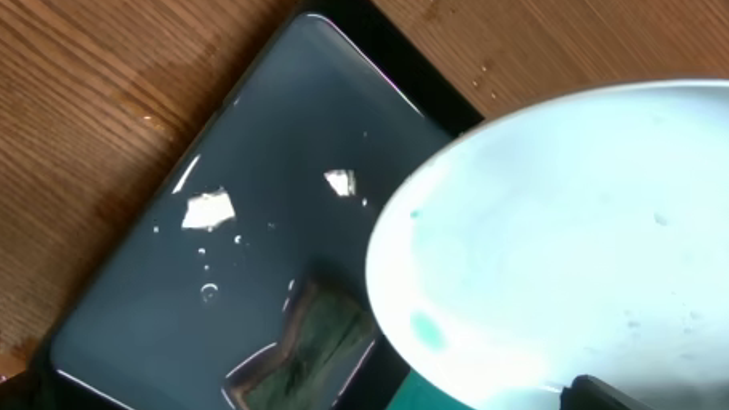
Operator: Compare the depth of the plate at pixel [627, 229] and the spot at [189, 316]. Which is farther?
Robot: the spot at [189, 316]
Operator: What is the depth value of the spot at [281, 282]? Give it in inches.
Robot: about 12.4 in
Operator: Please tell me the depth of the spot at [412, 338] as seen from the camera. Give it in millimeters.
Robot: about 229 mm
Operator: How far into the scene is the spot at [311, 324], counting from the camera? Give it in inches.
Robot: about 12.4 in
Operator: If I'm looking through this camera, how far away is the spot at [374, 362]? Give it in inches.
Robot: about 13.3 in
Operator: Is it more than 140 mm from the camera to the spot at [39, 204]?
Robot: yes
